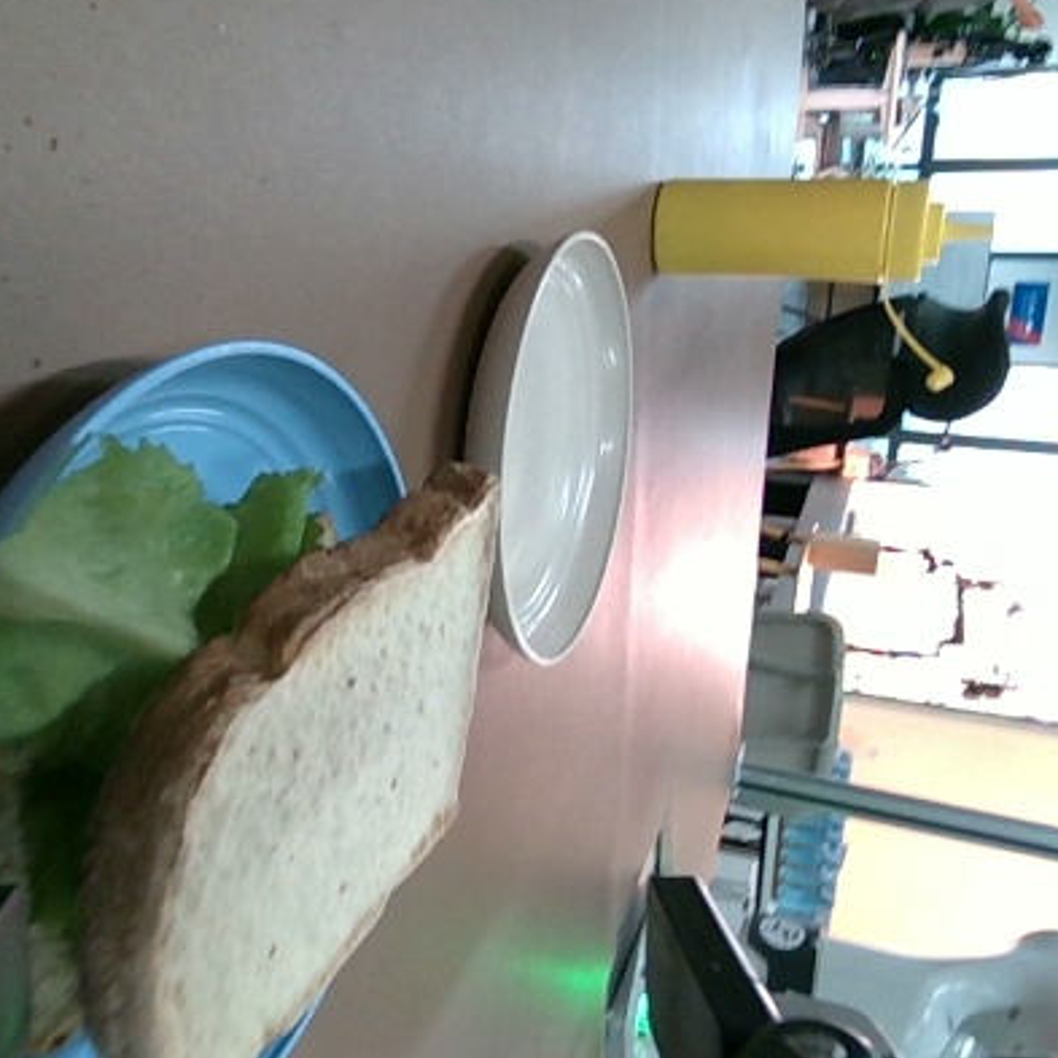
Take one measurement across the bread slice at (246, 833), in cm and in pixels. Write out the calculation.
Real span ~ 13.3 cm
Edges: (91, 1037), (496, 507)
Apparent span = sqrt((496 - 91)**2 + (1037 - 507)**2) = 667 px
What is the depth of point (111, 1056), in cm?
16.1
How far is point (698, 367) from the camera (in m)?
0.93
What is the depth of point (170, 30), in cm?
24.5
